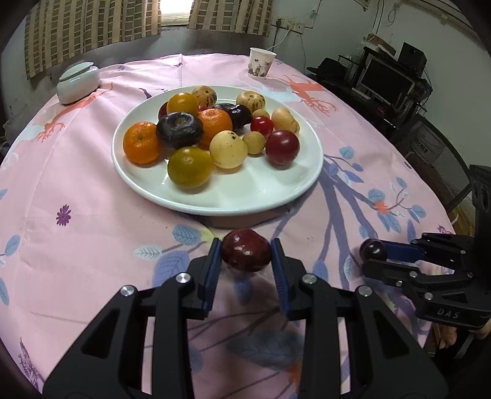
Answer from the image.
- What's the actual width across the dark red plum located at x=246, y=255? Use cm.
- 3.1 centimetres
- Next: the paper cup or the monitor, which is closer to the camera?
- the paper cup
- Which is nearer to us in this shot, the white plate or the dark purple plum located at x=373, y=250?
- the dark purple plum
